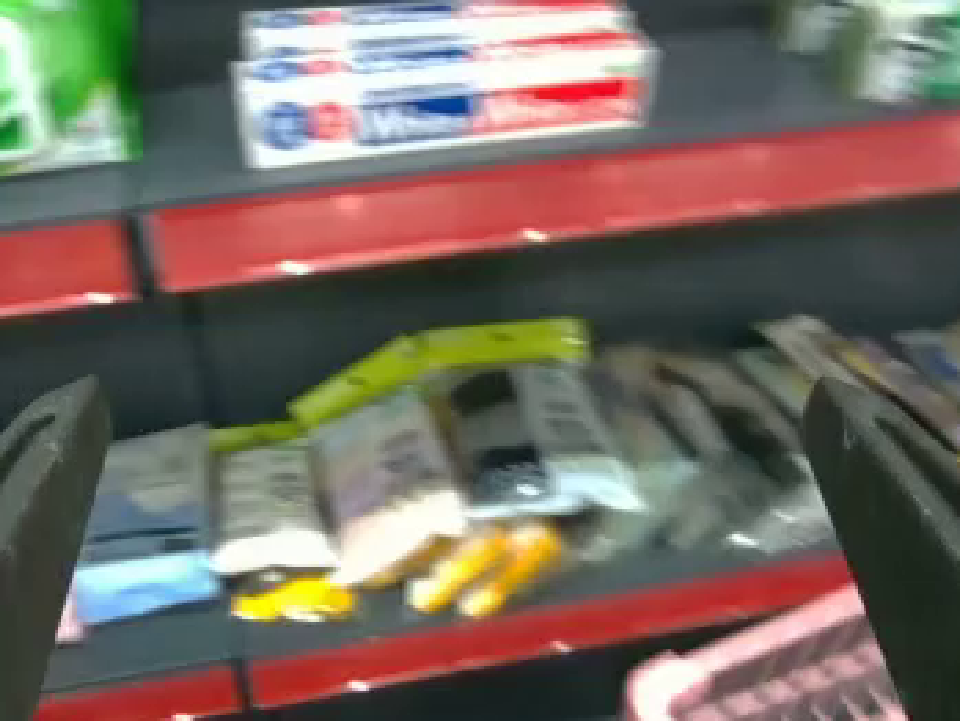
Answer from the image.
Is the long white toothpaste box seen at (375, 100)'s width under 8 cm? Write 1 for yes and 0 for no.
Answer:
1
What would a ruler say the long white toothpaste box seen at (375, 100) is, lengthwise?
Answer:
22.4 cm
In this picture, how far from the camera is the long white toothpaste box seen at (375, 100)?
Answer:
47.3 cm
